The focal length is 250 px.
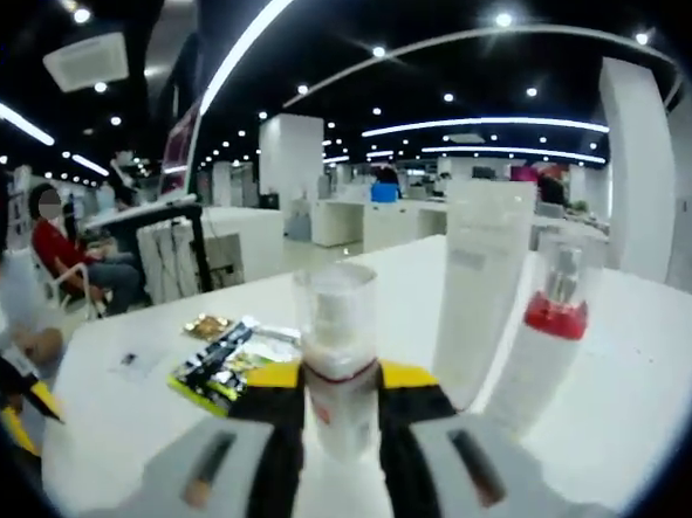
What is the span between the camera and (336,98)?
148.70 inches

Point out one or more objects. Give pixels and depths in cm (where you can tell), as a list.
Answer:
- red-collared pump bottle (543, 343): 8.4 cm
- clear-capped bottle (336, 356)
- tall white tube (481, 280): 11.8 cm

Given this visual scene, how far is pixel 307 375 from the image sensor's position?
0.10 meters

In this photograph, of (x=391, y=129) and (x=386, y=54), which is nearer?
(x=386, y=54)

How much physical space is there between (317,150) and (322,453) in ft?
16.02

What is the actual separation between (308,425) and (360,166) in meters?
5.52

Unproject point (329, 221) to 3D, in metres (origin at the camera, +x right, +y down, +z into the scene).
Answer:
(-0.243, -0.557, 3.616)

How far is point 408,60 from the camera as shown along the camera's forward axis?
2.33m

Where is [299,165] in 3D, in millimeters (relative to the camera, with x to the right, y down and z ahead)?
(-869, -1745, 4285)

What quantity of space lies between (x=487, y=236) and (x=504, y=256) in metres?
0.01

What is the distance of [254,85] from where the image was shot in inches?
117.40

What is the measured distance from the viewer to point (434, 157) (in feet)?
17.56

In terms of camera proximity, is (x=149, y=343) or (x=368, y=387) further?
(x=149, y=343)

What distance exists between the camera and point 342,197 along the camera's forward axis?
3526 millimetres

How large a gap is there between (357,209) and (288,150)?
70.04 inches

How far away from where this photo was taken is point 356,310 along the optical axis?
8.6cm

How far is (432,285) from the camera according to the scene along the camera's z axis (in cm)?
45.6

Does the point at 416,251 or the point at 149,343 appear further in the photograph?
the point at 416,251
